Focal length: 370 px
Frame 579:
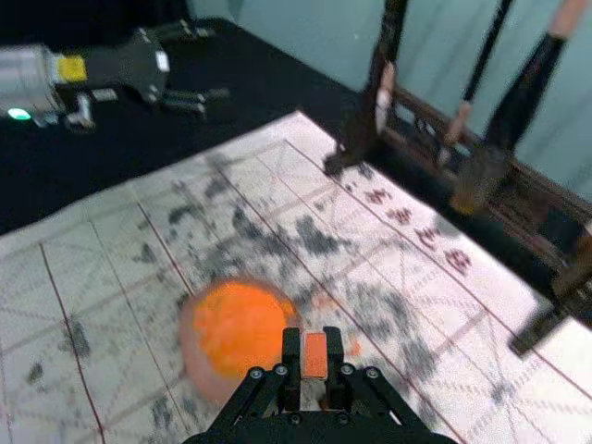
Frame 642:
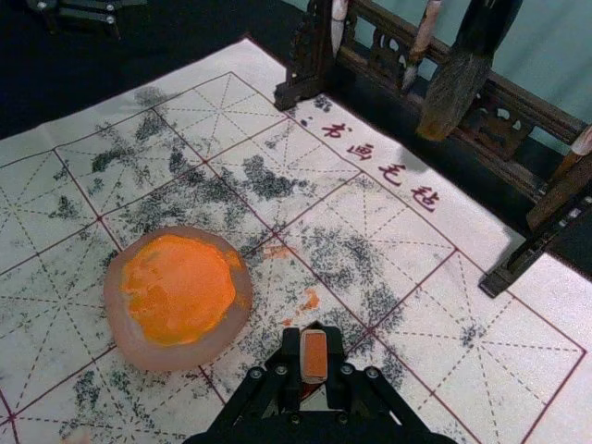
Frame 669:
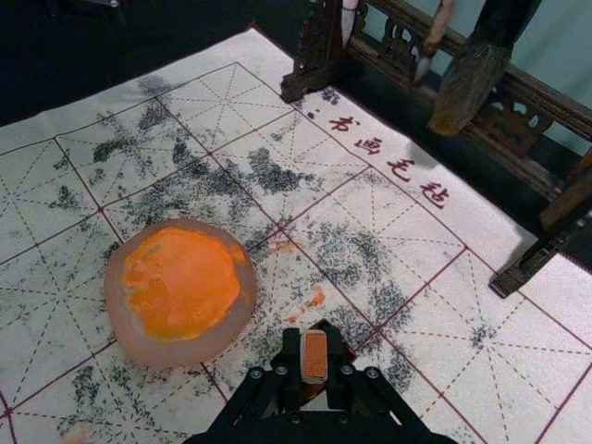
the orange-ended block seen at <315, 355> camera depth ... 14.2 centimeters
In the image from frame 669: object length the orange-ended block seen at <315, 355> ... 2.0 centimeters
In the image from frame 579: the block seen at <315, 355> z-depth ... 15.0 centimeters
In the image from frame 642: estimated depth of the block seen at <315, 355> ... 14.2 centimeters
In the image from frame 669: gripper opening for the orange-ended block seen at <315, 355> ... 1.1 centimeters
